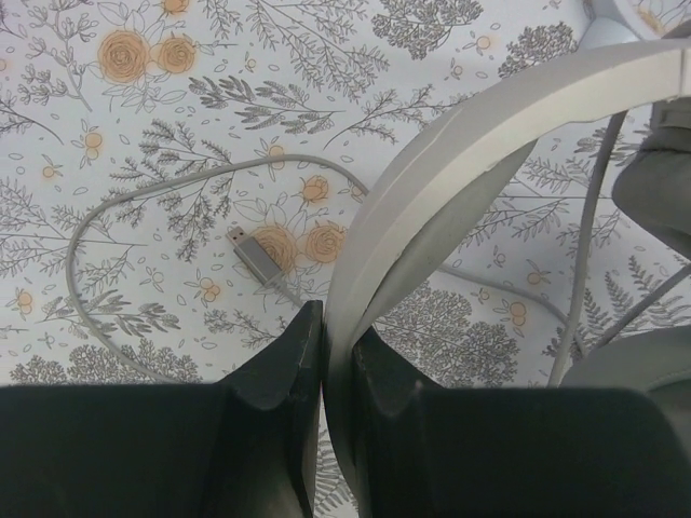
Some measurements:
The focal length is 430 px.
Which one is less deep in the scene, point (x=305, y=423) or point (x=293, y=213)?
a: point (x=293, y=213) b: point (x=305, y=423)
b
Estimate the distance between the camera and point (x=512, y=127).
a: 0.05 m b: 0.09 m
b
What's the distance to point (x=220, y=254) from the camera position?
a: 0.31 m b: 0.20 m
a
Give me the depth of point (x=294, y=33).
a: 0.06 m b: 0.66 m c: 0.14 m d: 0.30 m
d
